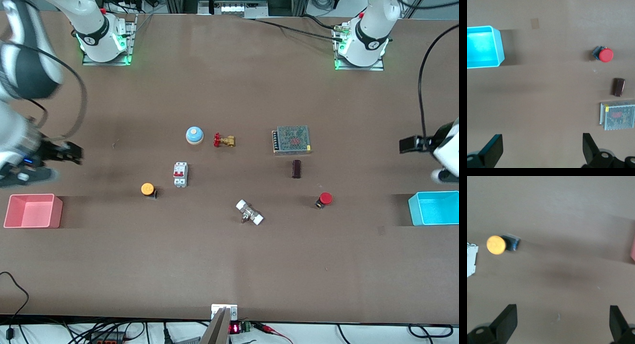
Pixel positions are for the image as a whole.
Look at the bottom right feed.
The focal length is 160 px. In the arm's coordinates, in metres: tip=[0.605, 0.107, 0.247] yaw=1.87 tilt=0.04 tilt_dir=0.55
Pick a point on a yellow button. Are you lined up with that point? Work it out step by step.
Yellow button: pixel (497, 244)
Spot straight below the gripper: (569, 260)
Error right in the picture ≈ -0.145 m
Error up in the picture ≈ 0.052 m
Picture right, in the arm's axes = (cos(yaw), sin(yaw)) = (cos(1.87), sin(1.87)) = (-0.295, 0.956)
Picture up, in the arm's axes = (-sin(yaw), cos(yaw)) = (-0.956, -0.295)
Move = error right × picture right + error up × picture up = -0.145 × (-0.295, 0.956) + 0.052 × (-0.956, -0.295) = (-0.007, -0.154) m
Goal = tip + move = (0.605, 0.107) + (-0.007, -0.154) = (0.598, -0.047) m
Distance to move = √((-0.007)² + (-0.154)²) = 0.154 m
Lined up (within 0.02 m)? 0.154 ≥ 0.02, so no
